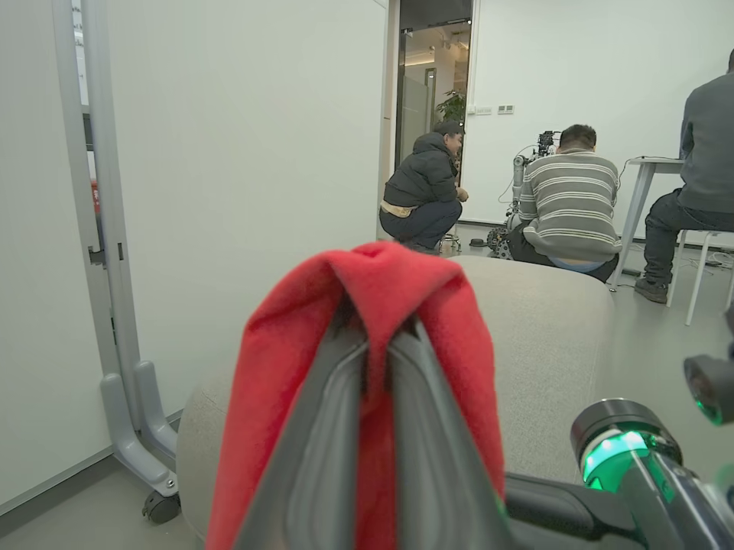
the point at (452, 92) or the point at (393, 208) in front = The point at (393, 208).
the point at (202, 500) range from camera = 0.508 m.
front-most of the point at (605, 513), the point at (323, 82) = The point at (605, 513).
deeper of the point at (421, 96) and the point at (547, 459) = The point at (421, 96).
